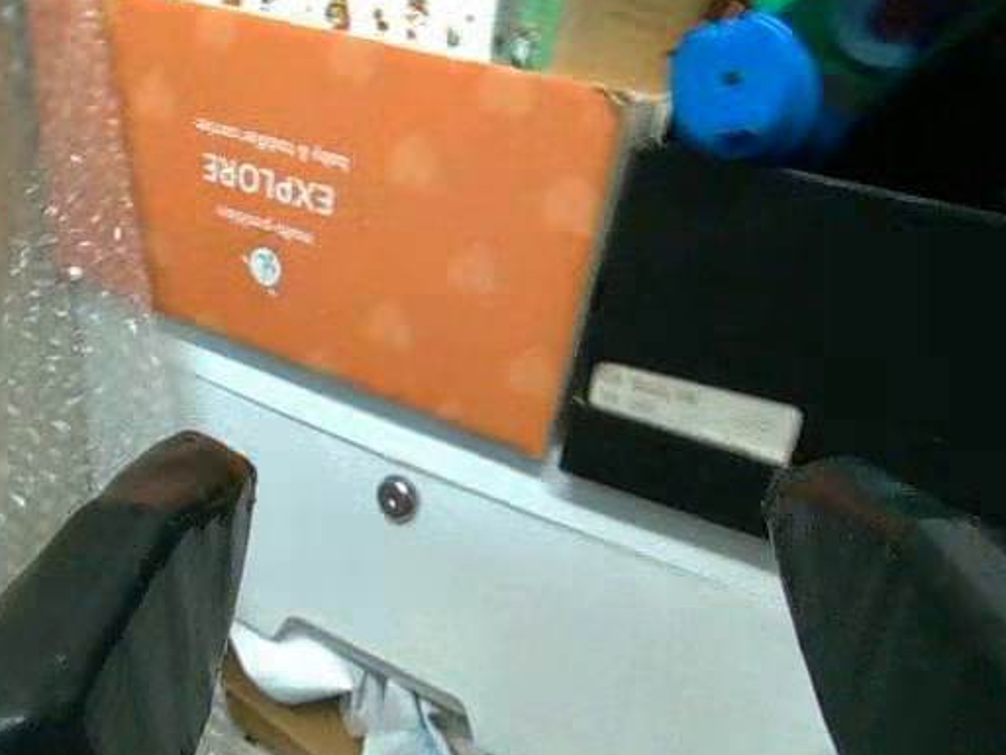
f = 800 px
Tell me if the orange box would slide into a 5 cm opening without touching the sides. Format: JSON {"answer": false}
